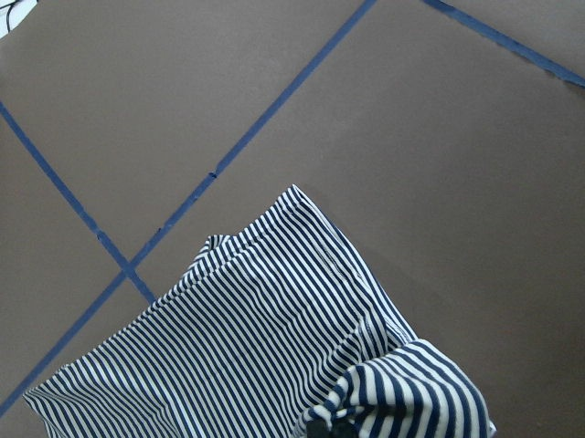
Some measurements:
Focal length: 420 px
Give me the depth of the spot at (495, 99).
approx. 36 centimeters
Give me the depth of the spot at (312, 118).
approx. 41 centimeters
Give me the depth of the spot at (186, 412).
approx. 36 centimeters
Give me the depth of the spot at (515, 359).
approx. 31 centimeters
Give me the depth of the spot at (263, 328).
approx. 36 centimeters
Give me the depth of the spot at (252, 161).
approx. 42 centimeters
